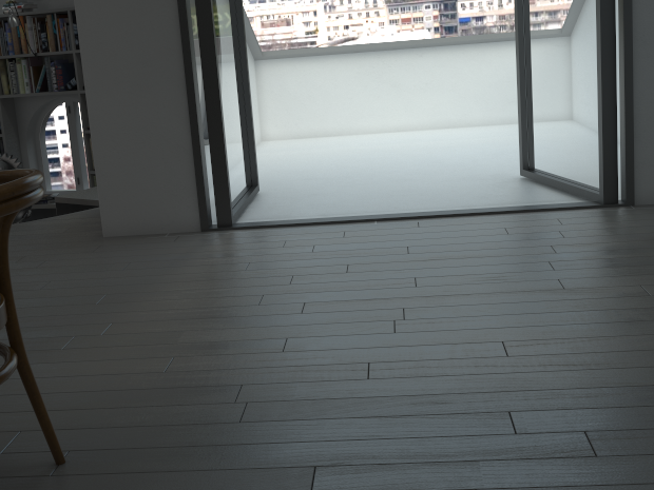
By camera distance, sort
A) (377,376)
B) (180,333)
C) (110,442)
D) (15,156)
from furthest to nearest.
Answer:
(15,156) → (180,333) → (377,376) → (110,442)

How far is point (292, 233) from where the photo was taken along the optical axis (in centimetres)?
462

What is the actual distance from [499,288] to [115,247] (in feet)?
6.76

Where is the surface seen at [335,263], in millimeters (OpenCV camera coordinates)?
(38, 80, 3964)

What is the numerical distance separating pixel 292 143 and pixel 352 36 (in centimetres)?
1357

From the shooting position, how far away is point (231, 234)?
4705 millimetres

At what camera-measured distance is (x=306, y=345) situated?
2.98m

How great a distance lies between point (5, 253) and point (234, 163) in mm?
9979

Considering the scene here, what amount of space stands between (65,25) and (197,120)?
4.63 metres

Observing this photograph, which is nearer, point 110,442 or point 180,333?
point 110,442

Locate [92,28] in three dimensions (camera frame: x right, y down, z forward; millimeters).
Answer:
(-1177, -1084, 4634)

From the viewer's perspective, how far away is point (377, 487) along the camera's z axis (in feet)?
6.69

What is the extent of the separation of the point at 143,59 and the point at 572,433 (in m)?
3.16

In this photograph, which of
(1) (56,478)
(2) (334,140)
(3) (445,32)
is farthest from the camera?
(3) (445,32)

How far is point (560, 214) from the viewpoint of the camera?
15.1 ft

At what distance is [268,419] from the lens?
7.97 feet

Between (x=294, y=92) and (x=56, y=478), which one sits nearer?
(x=56, y=478)

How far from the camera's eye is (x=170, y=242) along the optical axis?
15.2ft

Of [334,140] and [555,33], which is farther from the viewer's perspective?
[555,33]

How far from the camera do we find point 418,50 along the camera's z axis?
8.39m

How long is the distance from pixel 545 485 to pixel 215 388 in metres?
1.04

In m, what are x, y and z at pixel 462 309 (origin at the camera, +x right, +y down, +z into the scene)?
(0.46, 0.22, 3.22)

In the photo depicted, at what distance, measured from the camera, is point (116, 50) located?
4.65 m
